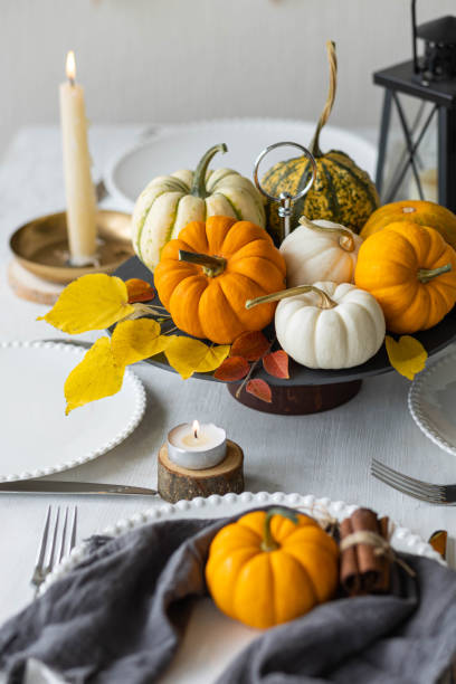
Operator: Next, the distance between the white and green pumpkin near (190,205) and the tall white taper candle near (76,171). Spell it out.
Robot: Twenty-three centimetres.
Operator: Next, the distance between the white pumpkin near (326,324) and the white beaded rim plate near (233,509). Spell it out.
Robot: Fourteen centimetres.
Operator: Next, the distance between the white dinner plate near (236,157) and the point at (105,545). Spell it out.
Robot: Sixty-five centimetres.
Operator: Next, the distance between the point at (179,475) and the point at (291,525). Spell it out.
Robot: Twelve centimetres.
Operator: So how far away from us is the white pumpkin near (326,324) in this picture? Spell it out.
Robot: Eighty-four centimetres.
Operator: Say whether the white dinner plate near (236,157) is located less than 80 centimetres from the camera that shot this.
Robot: No.
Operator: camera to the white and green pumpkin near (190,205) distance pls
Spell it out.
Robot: Ninety-five centimetres.
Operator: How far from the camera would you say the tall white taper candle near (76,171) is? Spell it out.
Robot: One hundred fourteen centimetres.
